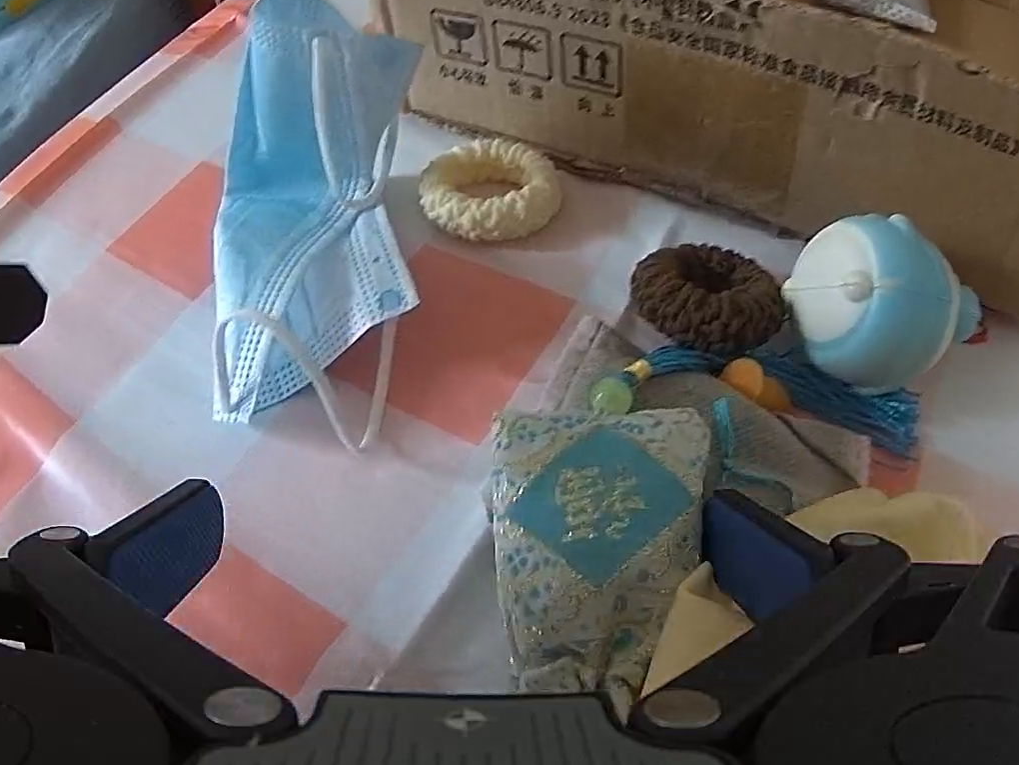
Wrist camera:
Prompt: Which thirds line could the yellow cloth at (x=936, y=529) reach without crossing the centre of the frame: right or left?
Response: Right.

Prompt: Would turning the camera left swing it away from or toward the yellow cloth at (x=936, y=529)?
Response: Away from.

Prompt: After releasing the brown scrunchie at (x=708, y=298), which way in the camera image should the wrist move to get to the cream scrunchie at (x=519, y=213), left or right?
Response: Left.

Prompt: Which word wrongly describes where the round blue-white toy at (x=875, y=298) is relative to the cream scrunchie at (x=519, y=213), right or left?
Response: Left.

